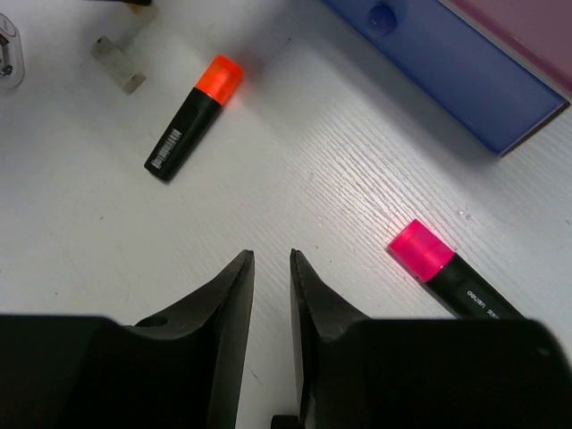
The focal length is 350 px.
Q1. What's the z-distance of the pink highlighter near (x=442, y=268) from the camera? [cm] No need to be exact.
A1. 21

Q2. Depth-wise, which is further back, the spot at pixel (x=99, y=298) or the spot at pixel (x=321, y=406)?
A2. spot at pixel (x=99, y=298)

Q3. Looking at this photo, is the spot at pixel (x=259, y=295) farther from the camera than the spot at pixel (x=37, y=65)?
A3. Nope

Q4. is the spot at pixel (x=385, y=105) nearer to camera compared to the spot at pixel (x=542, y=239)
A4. Nope

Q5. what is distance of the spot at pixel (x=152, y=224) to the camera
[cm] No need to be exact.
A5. 27

